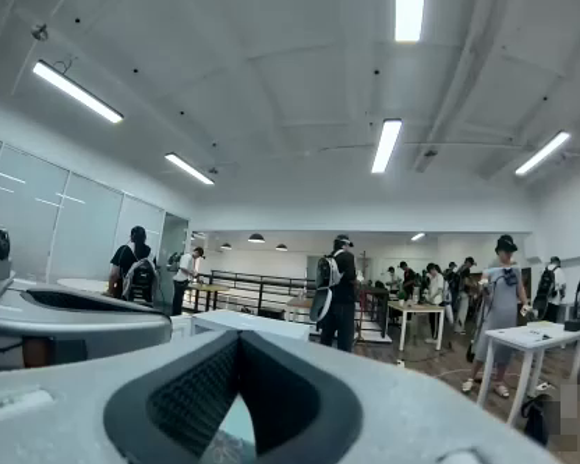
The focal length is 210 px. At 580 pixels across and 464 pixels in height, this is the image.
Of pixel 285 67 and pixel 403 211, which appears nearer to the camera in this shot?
pixel 285 67

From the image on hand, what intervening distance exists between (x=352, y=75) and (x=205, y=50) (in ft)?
6.239

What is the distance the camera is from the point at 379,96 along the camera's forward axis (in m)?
2.691

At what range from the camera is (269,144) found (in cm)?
395.5

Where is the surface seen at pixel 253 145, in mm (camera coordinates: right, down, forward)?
(-694, -1742, 3983)

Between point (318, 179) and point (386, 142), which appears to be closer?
point (386, 142)

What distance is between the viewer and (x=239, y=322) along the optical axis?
0.800 meters

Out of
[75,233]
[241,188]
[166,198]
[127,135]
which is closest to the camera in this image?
[75,233]

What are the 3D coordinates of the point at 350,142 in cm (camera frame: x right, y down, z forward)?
(117.9, -164.2, 381.4)

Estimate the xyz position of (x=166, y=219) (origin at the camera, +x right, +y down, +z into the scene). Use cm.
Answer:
(-282.2, -28.0, 428.1)

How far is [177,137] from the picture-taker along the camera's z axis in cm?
346.8

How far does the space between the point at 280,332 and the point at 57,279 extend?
3.486m

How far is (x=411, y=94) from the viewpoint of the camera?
2537 millimetres

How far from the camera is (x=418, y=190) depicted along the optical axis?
4.210 meters

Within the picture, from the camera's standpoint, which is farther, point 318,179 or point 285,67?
point 318,179

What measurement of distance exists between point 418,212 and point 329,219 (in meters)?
1.836

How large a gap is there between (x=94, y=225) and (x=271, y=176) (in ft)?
12.575

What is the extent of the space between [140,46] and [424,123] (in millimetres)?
4263

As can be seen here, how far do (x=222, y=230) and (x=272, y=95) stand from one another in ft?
10.707

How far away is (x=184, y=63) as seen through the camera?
206.5cm

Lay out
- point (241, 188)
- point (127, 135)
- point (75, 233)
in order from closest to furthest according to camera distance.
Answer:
point (75, 233)
point (127, 135)
point (241, 188)

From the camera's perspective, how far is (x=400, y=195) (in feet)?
14.023

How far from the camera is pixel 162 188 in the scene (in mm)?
3968
